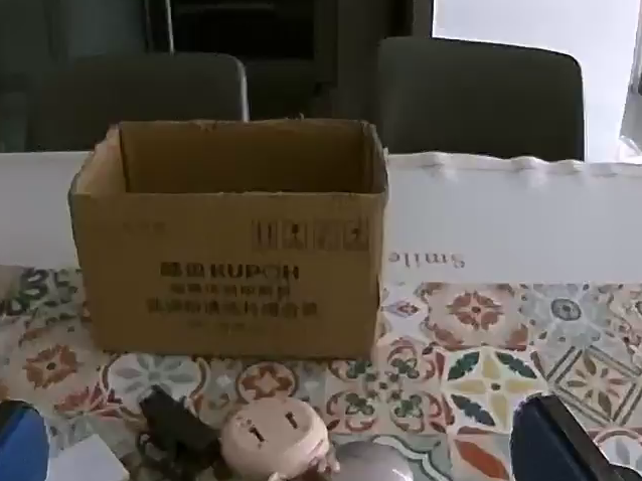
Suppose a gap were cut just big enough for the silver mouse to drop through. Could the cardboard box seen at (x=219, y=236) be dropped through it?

no

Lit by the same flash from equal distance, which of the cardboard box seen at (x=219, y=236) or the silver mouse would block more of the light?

the cardboard box

